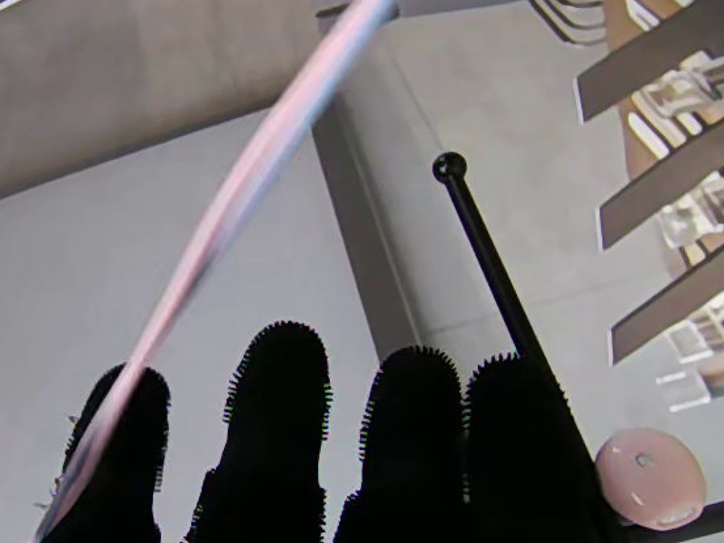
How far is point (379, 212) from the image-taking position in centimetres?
53.7

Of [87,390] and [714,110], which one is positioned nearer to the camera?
[87,390]

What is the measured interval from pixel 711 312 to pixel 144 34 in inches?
24.26

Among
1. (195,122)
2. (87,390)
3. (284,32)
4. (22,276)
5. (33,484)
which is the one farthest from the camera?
(284,32)

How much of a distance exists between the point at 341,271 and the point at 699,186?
0.740 ft

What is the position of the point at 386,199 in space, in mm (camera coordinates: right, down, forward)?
(15, -52, 544)

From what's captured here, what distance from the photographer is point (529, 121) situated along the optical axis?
1.855 feet

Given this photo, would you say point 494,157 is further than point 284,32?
No

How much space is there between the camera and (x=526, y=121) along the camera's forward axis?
0.565 meters

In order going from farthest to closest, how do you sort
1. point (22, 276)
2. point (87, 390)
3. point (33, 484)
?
point (22, 276) → point (87, 390) → point (33, 484)

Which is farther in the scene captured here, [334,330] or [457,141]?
[457,141]

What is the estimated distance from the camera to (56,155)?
0.682 metres

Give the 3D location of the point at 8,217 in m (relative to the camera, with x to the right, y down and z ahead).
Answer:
(-0.334, -0.052, 0.631)

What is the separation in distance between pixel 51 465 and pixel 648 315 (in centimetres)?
38.7

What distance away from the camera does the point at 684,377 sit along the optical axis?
42.6 cm

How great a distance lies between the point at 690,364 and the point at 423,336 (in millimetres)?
143

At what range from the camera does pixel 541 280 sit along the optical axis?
18.71 inches

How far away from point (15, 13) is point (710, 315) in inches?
30.58

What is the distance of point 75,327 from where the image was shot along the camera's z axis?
0.531 meters

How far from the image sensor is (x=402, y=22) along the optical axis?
27.76 inches

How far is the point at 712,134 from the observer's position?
51.5 cm

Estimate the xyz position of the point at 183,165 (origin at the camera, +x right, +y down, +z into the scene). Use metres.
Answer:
(-0.159, -0.094, 0.622)

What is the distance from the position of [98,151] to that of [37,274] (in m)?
0.154
